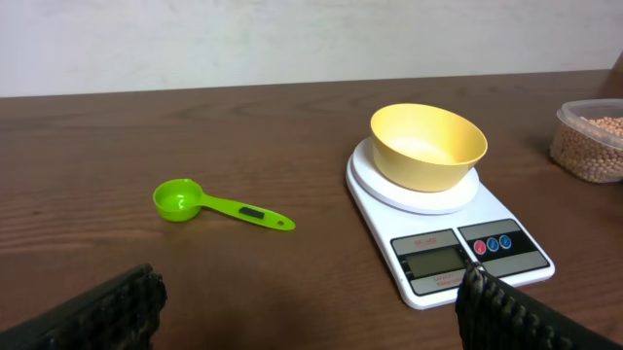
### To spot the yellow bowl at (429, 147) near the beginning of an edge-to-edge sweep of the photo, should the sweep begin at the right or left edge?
Right

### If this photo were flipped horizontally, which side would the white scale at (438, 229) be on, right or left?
Left

